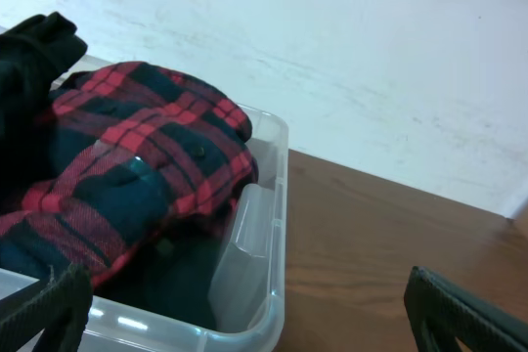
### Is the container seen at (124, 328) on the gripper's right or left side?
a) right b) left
b

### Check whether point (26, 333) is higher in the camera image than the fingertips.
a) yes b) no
b

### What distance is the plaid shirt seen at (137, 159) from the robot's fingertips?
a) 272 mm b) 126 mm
b

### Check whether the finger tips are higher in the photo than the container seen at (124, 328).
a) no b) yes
b

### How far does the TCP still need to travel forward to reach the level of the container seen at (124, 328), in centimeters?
0.8 cm

